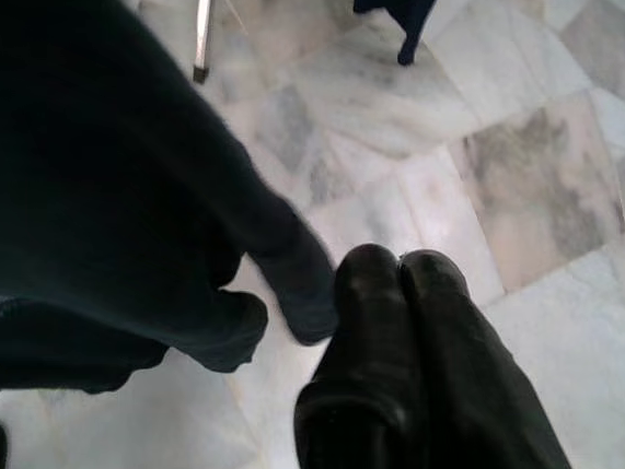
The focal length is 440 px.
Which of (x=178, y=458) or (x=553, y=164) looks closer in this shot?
(x=178, y=458)

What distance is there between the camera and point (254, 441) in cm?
66.2

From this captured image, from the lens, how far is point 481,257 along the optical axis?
79.5 centimetres

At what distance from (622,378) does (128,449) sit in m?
0.80

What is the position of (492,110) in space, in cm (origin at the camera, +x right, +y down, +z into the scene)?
(37.0, -25.4, 90.0)

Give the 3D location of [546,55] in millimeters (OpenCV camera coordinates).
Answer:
(522, -399, 966)

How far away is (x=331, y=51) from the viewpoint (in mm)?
912

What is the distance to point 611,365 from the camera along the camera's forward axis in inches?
29.60

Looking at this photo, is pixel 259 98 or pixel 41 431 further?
pixel 259 98

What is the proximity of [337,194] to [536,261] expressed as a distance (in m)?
0.39

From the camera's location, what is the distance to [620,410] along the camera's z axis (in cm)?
72.8

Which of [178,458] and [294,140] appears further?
[294,140]

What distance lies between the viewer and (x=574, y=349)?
0.76 meters

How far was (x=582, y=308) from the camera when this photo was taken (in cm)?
78.3

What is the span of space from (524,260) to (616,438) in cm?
31.9

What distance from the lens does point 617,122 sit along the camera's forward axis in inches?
36.44

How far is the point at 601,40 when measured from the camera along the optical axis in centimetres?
99.8

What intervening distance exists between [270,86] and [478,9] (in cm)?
52.9

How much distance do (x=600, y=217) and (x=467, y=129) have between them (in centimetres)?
30.9

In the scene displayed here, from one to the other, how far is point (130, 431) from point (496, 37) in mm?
1036

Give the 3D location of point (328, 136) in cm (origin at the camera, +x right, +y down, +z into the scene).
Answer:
(3.2, -18.7, 84.9)
